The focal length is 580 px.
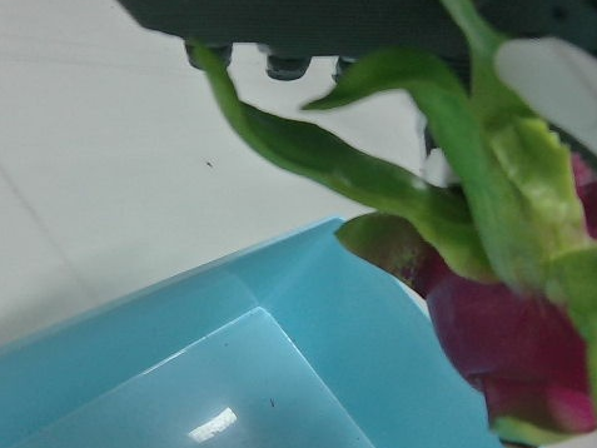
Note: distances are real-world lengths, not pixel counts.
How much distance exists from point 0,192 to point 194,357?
16.5 cm

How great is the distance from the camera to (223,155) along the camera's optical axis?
0.59m

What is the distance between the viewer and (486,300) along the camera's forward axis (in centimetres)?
17.7

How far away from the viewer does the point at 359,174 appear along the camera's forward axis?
140mm

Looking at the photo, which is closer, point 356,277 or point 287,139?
point 287,139

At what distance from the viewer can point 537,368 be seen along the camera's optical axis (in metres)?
0.17

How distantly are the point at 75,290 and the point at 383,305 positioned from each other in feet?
0.66

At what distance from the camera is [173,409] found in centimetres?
34.8

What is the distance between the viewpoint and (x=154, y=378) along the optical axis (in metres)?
0.35

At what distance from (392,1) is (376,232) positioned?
13.8cm

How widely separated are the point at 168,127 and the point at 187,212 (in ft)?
0.37

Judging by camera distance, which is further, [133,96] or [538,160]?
[133,96]

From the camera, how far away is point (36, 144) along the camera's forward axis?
0.42 metres

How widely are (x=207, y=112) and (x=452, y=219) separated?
52.0 cm

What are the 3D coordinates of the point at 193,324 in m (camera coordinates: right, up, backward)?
(-0.064, -0.061, -0.357)

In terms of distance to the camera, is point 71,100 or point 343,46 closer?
point 343,46

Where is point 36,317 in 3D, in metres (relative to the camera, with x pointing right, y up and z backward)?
(-0.149, -0.053, -0.333)

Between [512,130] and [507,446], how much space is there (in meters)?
0.13

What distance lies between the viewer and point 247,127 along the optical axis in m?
0.14

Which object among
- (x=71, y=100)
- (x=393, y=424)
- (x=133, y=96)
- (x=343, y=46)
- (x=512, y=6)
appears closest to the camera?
(x=512, y=6)

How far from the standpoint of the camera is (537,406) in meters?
0.17

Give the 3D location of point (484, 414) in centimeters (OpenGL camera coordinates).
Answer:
(11.9, -12.1, -37.4)

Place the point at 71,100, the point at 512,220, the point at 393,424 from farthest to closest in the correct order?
1. the point at 71,100
2. the point at 393,424
3. the point at 512,220
